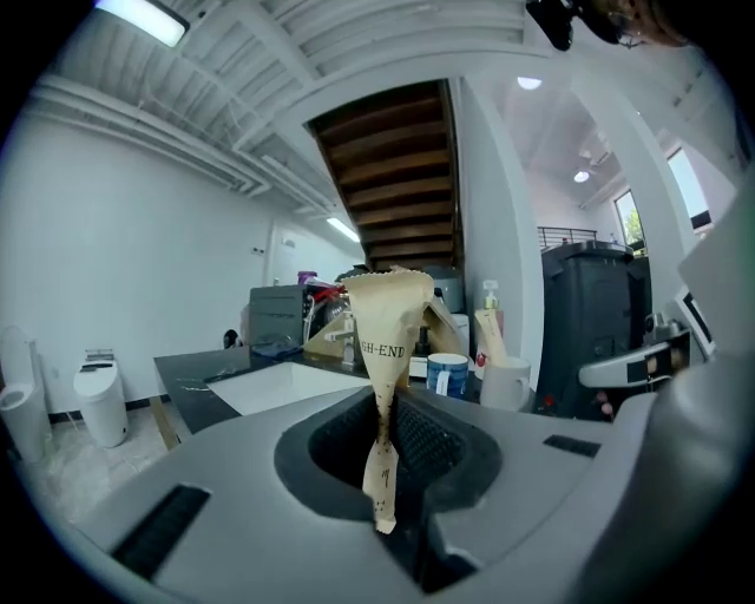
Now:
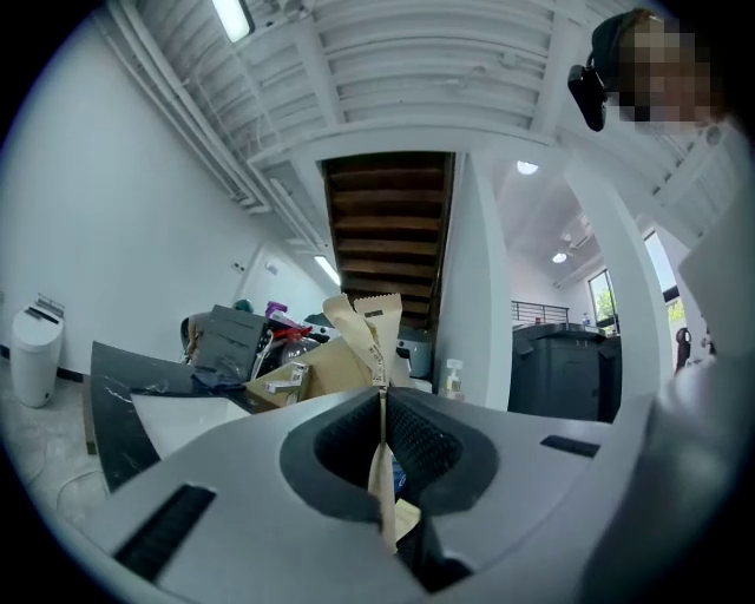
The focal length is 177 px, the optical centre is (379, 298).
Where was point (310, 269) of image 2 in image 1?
[326, 233]
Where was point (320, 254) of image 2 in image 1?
[331, 215]
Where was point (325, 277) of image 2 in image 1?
[342, 238]
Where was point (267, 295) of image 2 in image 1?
[292, 269]
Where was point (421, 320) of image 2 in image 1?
[447, 257]
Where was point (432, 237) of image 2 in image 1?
[443, 170]
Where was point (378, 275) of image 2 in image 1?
[395, 221]
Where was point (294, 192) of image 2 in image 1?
[289, 162]
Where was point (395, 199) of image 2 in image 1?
[396, 140]
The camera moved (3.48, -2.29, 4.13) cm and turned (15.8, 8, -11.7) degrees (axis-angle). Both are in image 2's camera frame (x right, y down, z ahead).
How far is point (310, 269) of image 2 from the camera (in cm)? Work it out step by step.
Match in image 1: (326, 233)
Lens distortion: small
Corrected for the turn = (326, 233) rotated by (-15.8, -8, 11.7) degrees = (312, 271)
Disparity in x = 312 - 310 = 2 px, too small to triangulate
Depth ≈ 364.0 cm
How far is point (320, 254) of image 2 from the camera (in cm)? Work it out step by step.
Match in image 1: (331, 215)
Lens distortion: small
Corrected for the turn = (331, 215) rotated by (-15.8, -8, 11.7) degrees = (322, 257)
Disparity in y = 257 - 254 = 3 px, too small to triangulate
Depth ≈ 297.5 cm
